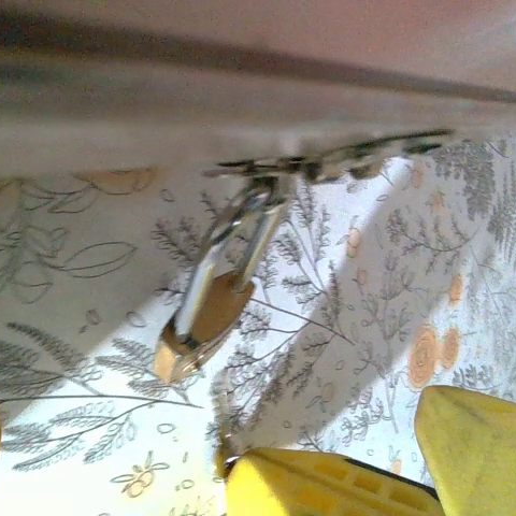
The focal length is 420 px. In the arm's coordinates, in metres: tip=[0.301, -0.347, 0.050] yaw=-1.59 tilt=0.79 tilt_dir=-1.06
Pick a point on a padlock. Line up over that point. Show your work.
Padlock: at (199, 327)
Where the gripper would land: (127, 373)
Offset right in the image ≈ 0.006 m
Offset up in the image ≈ 0.016 m
Image right, in the arm's axes = (cos(yaw), sin(yaw)) = (cos(-1.59), sin(-1.59)) = (-0.019, -1.000)
Image up, in the arm's axes = (-sin(yaw), cos(yaw)) = (1.000, -0.019)
Move = offset right * image right + offset up * image up = 0.006 * (-0.019, -1.000) + 0.016 * (1.000, -0.019) = (0.016, -0.006) m
Goal = tip + move = (0.301, -0.347) + (0.016, -0.006) = (0.317, -0.353) m
Distance to move = sqrt(0.016^2 + (-0.006)^2) = 0.017 m
Lined up before moving (within 0.02 m)? 0.017 < 0.02, so yes
